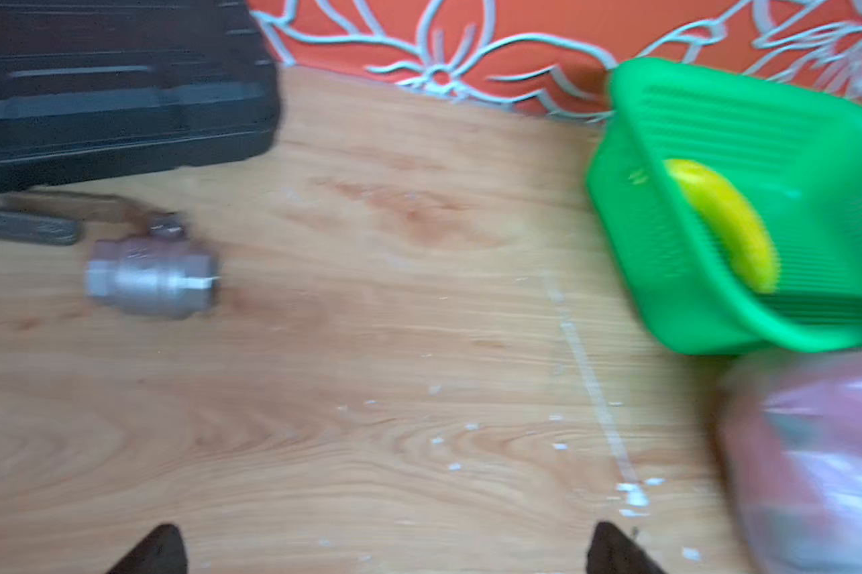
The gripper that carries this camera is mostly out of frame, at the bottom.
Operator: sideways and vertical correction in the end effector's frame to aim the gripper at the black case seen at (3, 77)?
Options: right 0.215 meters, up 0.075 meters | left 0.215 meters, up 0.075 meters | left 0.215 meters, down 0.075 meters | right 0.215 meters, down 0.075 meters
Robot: left 0.215 meters, up 0.075 meters
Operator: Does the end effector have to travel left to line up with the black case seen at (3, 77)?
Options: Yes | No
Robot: Yes
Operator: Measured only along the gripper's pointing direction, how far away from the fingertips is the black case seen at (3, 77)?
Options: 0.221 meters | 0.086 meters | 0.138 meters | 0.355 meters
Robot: 0.221 meters
